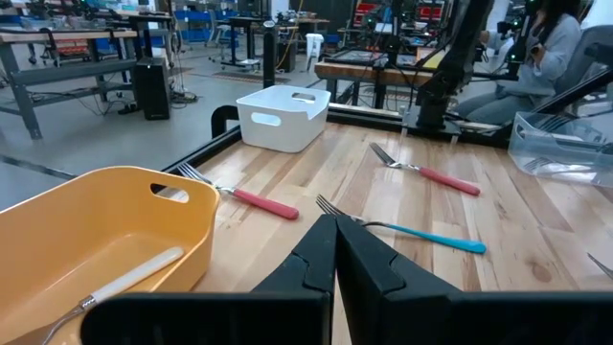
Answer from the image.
> From where this photo was taken, how far away is the red fork at (243, 195)?
413 mm
> what is distance of the white-handled fork at (124, 281) to the camera
273 mm
> If you stretched a string from the white-handled fork at (124, 281) straight to the teal fork at (402, 228), how long would it be?
292 mm
> Range to the surface at (38, 134)?
2806 mm
> I'm trying to tell which is farther from the camera, the surface at (163, 66) or the teal fork at (402, 228).
the surface at (163, 66)
> What is the depth value of the surface at (273, 186)?
457 mm
> What distance separates the surface at (487, 139) from the camera?
663 mm
